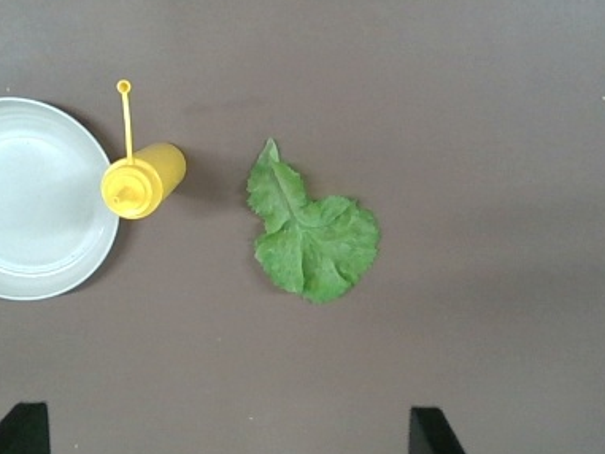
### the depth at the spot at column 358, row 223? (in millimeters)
Maybe 612 mm.

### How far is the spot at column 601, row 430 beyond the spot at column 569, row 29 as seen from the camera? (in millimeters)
Something like 100 mm.

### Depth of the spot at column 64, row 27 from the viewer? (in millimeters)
562 mm.

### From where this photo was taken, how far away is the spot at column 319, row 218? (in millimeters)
The camera is 606 mm from the spot at column 319, row 218.

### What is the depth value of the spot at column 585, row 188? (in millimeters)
That's 623 mm.

